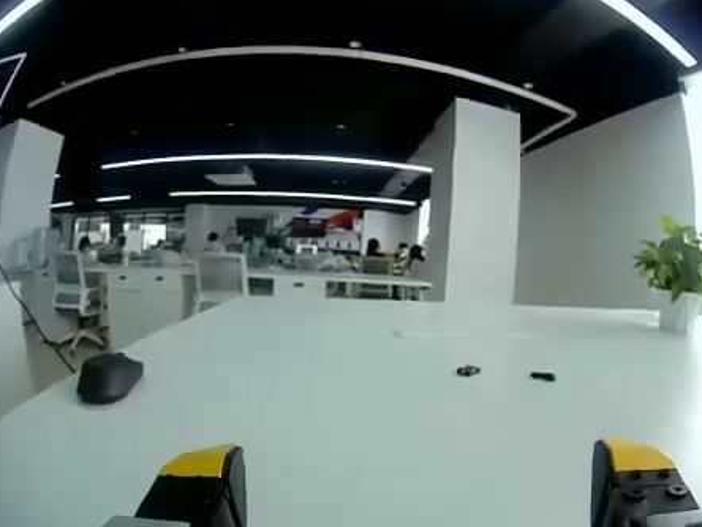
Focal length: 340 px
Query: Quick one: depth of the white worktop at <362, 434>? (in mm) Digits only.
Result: 240
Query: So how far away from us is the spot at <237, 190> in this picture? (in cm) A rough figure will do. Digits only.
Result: 530
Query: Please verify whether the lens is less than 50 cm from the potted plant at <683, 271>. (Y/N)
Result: N.
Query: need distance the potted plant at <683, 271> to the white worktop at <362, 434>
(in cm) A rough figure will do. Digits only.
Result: 102
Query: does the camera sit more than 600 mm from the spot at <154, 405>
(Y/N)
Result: N.
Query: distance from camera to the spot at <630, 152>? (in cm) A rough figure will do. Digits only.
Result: 199
